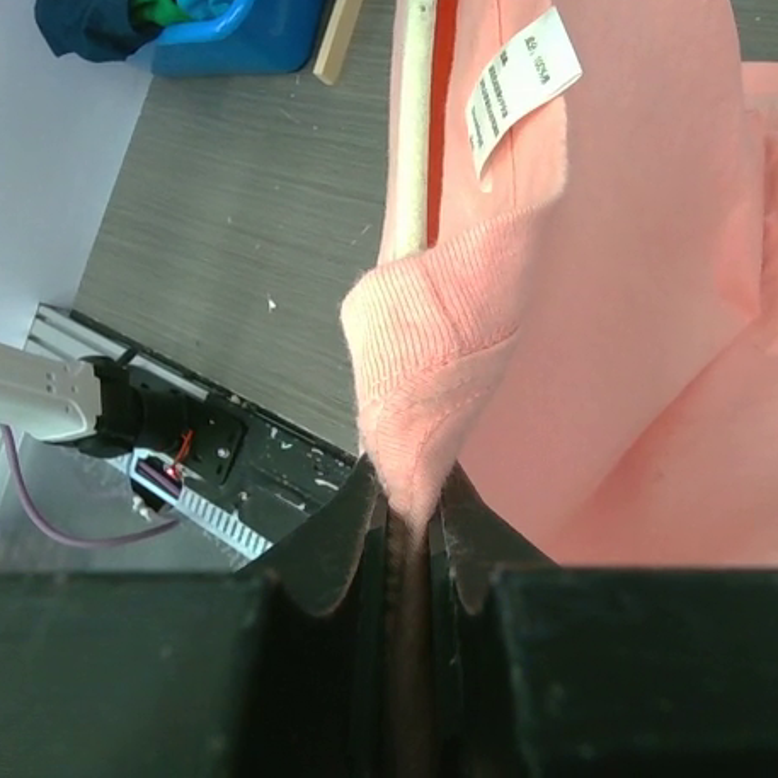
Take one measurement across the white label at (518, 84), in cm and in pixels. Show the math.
Real size ≈ 2.9 cm
Endpoints: (468, 134), (568, 36)
Size in the image = √((568 - 468)² + (134 - 36)²) = 140 px
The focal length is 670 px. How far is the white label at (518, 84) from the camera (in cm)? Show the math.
Depth = focal length × real size / size in the image = 670 × 2.9 / 140 = 13.9 cm
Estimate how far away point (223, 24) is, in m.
0.590
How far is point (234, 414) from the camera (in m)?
0.684
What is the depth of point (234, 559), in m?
0.664
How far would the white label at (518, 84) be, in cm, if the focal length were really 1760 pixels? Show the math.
Depth = focal length × real size / size in the image = 1760 × 2.9 / 140 = 36.5 cm
